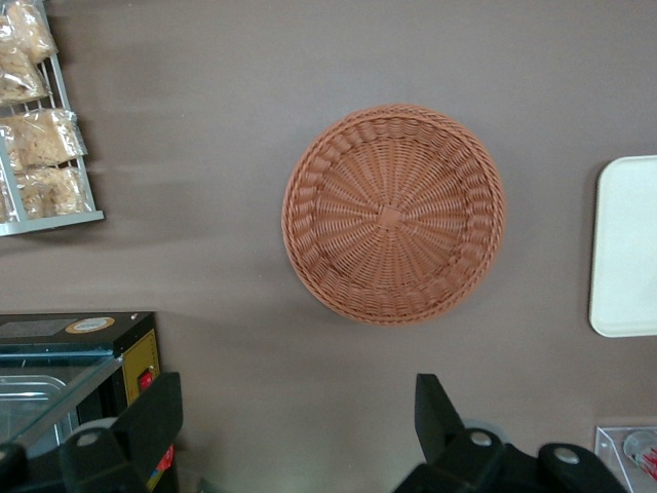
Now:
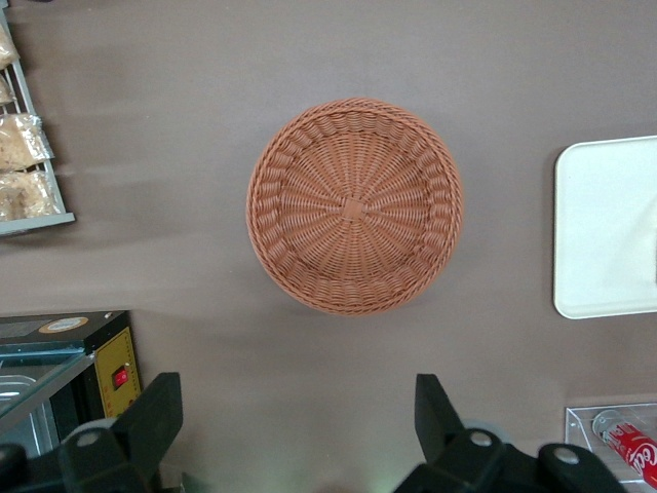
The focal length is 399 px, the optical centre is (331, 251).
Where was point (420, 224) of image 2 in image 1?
[457, 235]
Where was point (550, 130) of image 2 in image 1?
[595, 144]
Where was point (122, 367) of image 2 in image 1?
[147, 370]
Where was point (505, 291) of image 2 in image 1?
[540, 305]
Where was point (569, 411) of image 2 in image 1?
[599, 430]
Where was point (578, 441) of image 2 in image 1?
[609, 460]
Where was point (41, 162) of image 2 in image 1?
[74, 159]
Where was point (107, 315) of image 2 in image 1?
[133, 317]
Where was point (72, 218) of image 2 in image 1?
[101, 216]
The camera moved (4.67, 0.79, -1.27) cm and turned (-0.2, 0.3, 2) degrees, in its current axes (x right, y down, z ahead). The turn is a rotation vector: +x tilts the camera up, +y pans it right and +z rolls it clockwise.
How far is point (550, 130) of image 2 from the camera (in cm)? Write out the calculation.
Same point in image 1: (595, 144)
Lens distortion: small
With the camera's turn undone = (595, 144) rotated by (0.2, -0.3, -2) degrees = (588, 134)
Parallax in x = 588 - 550 = 38 px
Pixels from centre = 588 - 331 = 257 px
Depth = (focal length * move right - pixels from centre * move ahead) / parallax = (399 * 4.67 - 257 * (-1.27)) / 38 = (1863.33 - (-326.39)) / 38 = 2189.72 / 38 = 57.6 cm
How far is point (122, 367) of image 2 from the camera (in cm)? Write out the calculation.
Same point in image 1: (147, 370)
Lens distortion: small
With the camera's turn undone = (147, 370) rotated by (0.2, -0.3, -2) degrees = (149, 375)
Parallax in x = 149 - 122 = 27 px
Pixels from centre = 149 - 331 = -182 px
Depth = (focal length * move right - pixels from centre * move ahead) / parallax = (399 * 4.67 - (-182) * (-1.27)) / 27 = (1863.33 - 231.14) / 27 = 1632.19 / 27 = 60.5 cm
